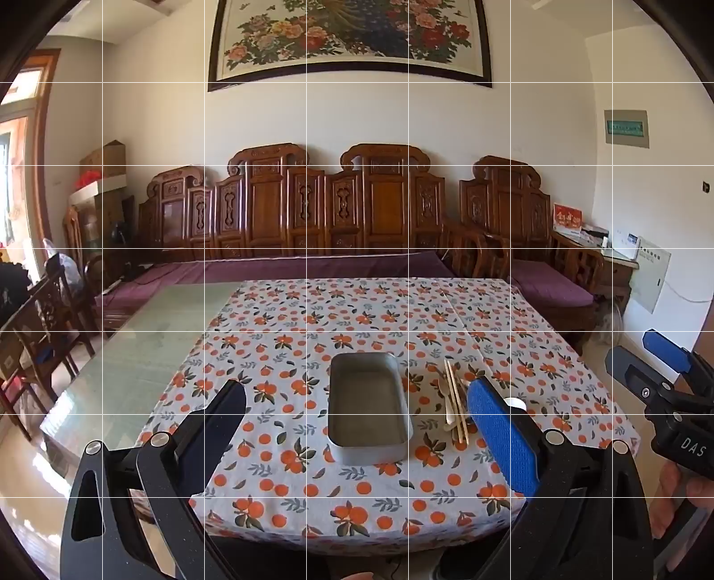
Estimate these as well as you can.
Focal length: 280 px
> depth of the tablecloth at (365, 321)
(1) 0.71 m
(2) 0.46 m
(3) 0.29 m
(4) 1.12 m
1
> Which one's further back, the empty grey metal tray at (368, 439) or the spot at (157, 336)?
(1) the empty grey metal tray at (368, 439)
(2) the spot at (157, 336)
2
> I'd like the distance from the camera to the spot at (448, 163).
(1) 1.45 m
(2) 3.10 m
1
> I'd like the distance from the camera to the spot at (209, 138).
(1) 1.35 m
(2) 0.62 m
1
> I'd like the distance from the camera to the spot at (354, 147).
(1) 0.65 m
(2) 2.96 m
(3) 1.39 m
3
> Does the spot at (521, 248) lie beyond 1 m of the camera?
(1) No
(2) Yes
2
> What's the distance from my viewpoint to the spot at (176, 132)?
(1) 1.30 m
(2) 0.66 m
1
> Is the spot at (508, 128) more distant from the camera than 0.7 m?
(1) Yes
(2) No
1
